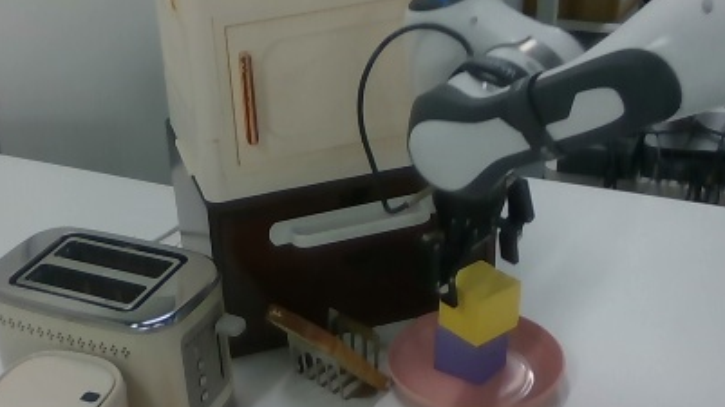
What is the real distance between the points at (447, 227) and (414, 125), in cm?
22.1
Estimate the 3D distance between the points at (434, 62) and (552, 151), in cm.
18.4
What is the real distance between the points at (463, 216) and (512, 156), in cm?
23.1
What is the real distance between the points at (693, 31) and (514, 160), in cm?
17.4
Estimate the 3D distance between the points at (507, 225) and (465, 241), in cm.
5.7
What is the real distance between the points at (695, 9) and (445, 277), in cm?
45.3
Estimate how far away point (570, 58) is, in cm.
93.3
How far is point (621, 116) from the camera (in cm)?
78.7
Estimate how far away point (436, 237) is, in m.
1.114
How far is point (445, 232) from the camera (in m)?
1.119
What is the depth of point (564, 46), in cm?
93.6
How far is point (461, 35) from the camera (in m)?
0.966
